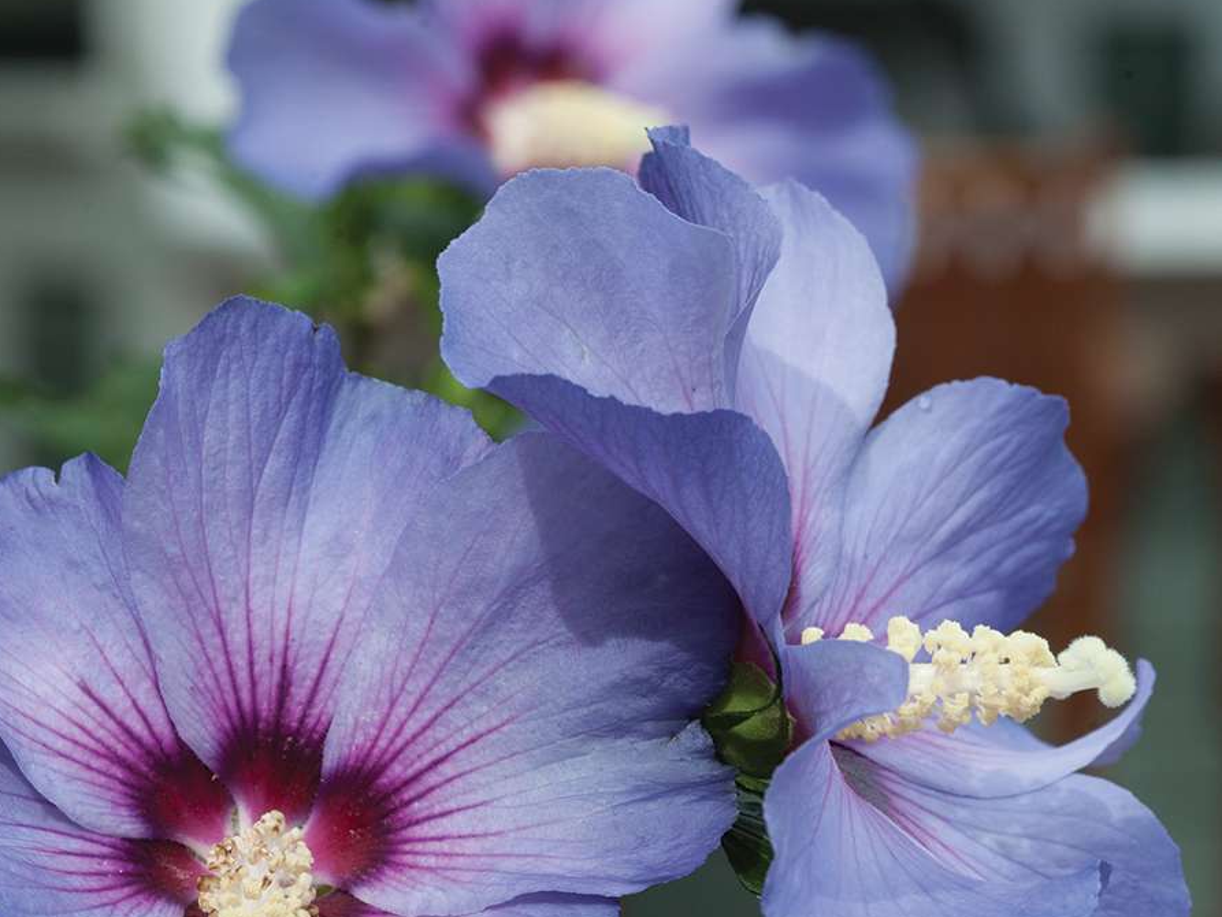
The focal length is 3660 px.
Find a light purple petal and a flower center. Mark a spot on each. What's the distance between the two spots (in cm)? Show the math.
Light purple petal: pixel (270, 534), depth ≈ 38.3 cm
Flower center: pixel (984, 675), depth ≈ 39.0 cm
Difference across the image ≈ 7.7 cm
Depth difference = 39.0 - 38.3 = 0.7 cm
Straight-line distance = √(difference across the image² + depth difference²) = √(7.7² + 0.7²) = 7.7 cm
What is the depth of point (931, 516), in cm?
41.6
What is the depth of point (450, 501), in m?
0.37
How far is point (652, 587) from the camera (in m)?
0.38
